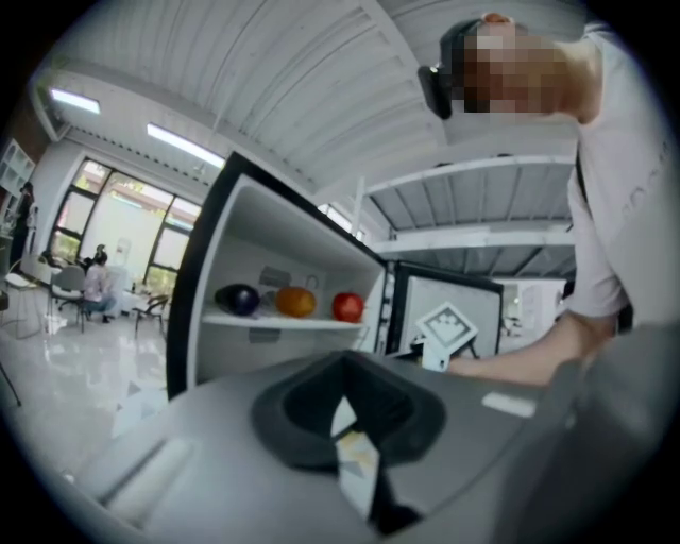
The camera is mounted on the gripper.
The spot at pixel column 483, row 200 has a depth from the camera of 29.7 in.
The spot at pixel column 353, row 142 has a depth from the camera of 61.6 in.
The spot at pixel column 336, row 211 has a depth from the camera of 165.4 in.
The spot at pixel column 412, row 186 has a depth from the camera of 33.7 in.
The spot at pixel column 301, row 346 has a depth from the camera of 17.9 in.
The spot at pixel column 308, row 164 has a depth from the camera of 77.6 in.
